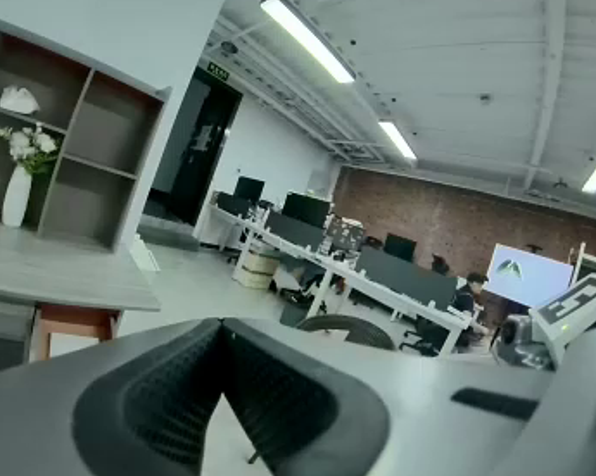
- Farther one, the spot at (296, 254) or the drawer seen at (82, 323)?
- Probably the spot at (296, 254).
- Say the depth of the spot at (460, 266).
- Somewhere near 445.3 cm.
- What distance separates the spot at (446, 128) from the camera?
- The depth is 341.1 cm.
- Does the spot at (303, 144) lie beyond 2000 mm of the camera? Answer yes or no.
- Yes.
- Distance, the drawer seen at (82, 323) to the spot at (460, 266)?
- They're about 516.0 cm apart.
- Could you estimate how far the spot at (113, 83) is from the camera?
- Somewhere near 57.3 cm.
